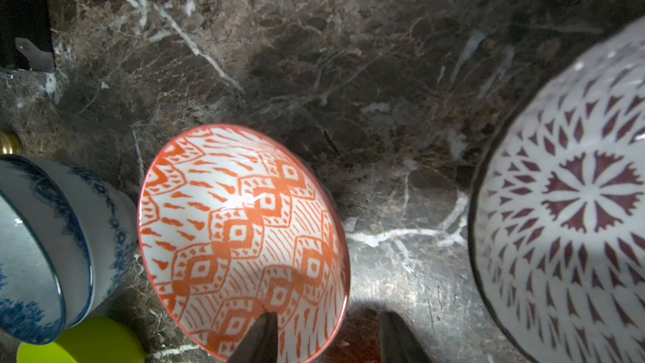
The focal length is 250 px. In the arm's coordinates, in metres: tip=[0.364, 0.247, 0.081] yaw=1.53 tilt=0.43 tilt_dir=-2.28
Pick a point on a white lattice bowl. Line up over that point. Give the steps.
White lattice bowl: at (585, 199)
Where the gripper would land: (338, 298)
Offset right in the image ≈ 0.099 m
Offset up in the image ≈ 0.041 m
Image right, in the arm's axes = (cos(yaw), sin(yaw)) = (cos(1.53), sin(1.53)) = (0.041, 0.999)
Image up, in the arm's axes = (-sin(yaw), cos(yaw)) = (-0.999, 0.041)
Move = offset right × image right + offset up × image up = 0.099 × (0.041, 0.999) + 0.041 × (-0.999, 0.041) = (-0.037, 0.101) m
Target = tip + move = (0.364, 0.247) + (-0.037, 0.101) = (0.327, 0.348) m
Length of the move = √((-0.037)² + 0.101²) = 0.108 m
Lined up before the move (within 0.02 m)? 0.108 ≥ 0.02, so no
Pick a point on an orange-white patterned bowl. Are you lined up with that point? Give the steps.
Orange-white patterned bowl: at (241, 233)
Where the gripper would land: (338, 298)
Offset right in the image ≈ -0.069 m
Offset up in the image ≈ 0.009 m
Image right, in the arm's axes = (cos(yaw), sin(yaw)) = (cos(1.53), sin(1.53)) = (0.041, 0.999)
Image up, in the arm's axes = (-sin(yaw), cos(yaw)) = (-0.999, 0.041)
Move = offset right × image right + offset up × image up = -0.069 × (0.041, 0.999) + 0.009 × (-0.999, 0.041) = (-0.012, -0.069) m
Target = tip + move = (0.364, 0.247) + (-0.012, -0.069) = (0.352, 0.178) m
Length of the move = √((-0.012)² + (-0.069)²) = 0.070 m
Lined up (within 0.02 m)? 0.070 ≥ 0.02, so no
